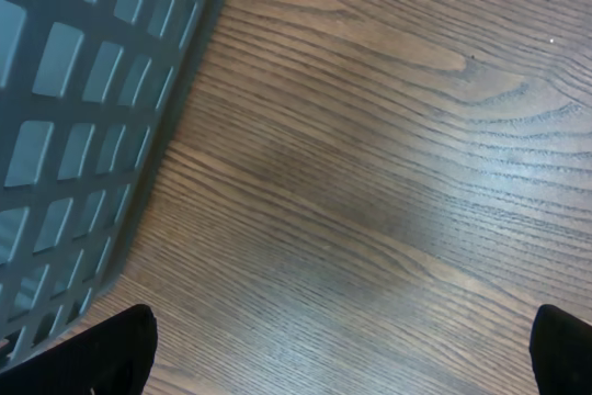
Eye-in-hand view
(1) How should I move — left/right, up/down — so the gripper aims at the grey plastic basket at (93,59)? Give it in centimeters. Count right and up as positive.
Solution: -9.9, 6.0
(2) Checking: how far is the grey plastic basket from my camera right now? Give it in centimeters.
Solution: 14.3
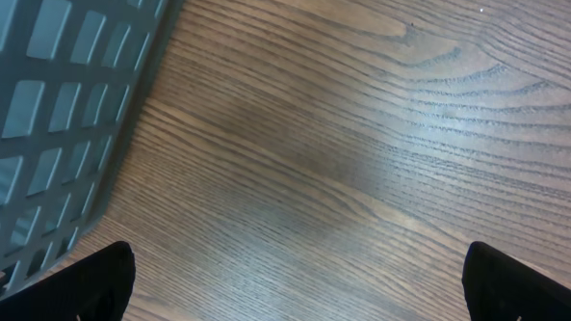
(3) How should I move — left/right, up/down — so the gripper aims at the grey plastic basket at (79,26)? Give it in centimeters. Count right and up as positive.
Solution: -9.9, 6.0
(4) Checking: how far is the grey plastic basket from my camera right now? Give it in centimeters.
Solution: 14.3
